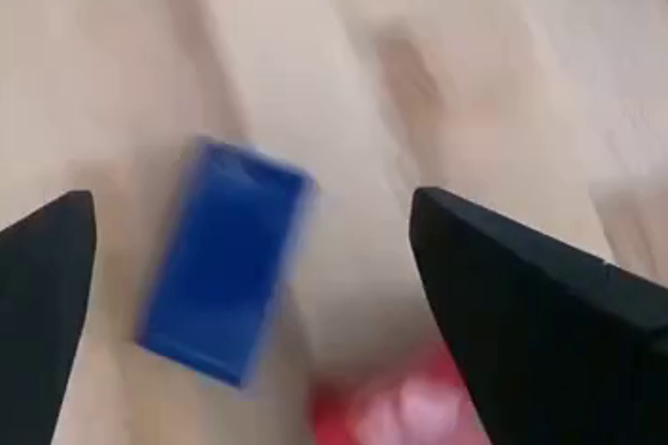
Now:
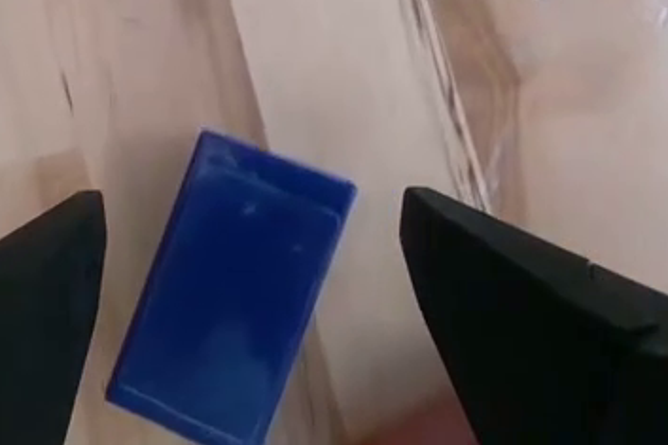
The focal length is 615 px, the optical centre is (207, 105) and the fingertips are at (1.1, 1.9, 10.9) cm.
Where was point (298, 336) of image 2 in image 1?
[271, 292]
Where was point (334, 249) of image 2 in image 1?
[300, 225]
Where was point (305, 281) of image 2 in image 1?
[276, 250]
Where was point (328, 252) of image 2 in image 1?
[294, 228]
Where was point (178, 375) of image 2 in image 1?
[192, 323]
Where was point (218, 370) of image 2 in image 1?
[221, 319]
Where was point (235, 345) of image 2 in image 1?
[231, 300]
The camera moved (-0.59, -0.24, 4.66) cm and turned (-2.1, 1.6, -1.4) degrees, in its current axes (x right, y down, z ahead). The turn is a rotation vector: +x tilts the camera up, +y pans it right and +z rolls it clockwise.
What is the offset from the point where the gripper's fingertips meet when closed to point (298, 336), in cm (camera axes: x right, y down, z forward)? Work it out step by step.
Same point in image 1: (271, 292)
Lens distortion: small
Corrected for the turn = (271, 292) rotated by (2.1, -1.6, 1.4) degrees = (249, 268)
Disparity in y = 268 - 336 = -68 px
Pixels from centre = 268 - 105 = 163 px
Depth = (focal length * move down - pixels from centre * move ahead) / disparity = (615 * (-0.24) - 163 * 4.66) / (-68) = (-147.6 - 759.58) / (-68) = -907.18 / (-68) = 13.3 cm
Right of the camera = (x - centre x) * depth / focal length = (298 - 207) * 13.3 / 615 = 2.0 cm
Down from the camera = (y - centre y) * depth / focal length = (336 - 105) * 13.3 / 615 = 5.0 cm
From the fingertips = (right, down, depth) - fingertips = (2.0, 5.0, 13.3) - (1.1, 1.9, 10.9) = (0.9, 3.1, 2.4) cm
Between the fingers? no
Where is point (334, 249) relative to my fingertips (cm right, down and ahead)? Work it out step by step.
Same point in image 1: (300, 225)
Lens distortion: small
Corrected for the turn = (300, 225) rotated by (2.1, -1.6, 1.4) degrees = (279, 203)
Disparity in x = 279 - 334 = -55 px
Pixels from centre = 279 - 207 = 72 px
Depth = (focal length * move right - pixels from centre * move ahead) / disparity = (615 * (-0.59) - 72 * 4.66) / (-55) = (-362.85 - 335.52) / (-55) = -698.37 / (-55) = 12.7 cm
Right of the camera = (x - centre x) * depth / focal length = (334 - 207) * 12.7 / 615 = 2.6 cm
Down from the camera = (y - centre y) * depth / focal length = (249 - 105) * 12.7 / 615 = 3.0 cm
From the fingertips = (right, down, depth) - fingertips = (2.6, 3.0, 12.7) - (1.1, 1.9, 10.9) = (1.5, 1.1, 1.8) cm
Between the fingers? maybe
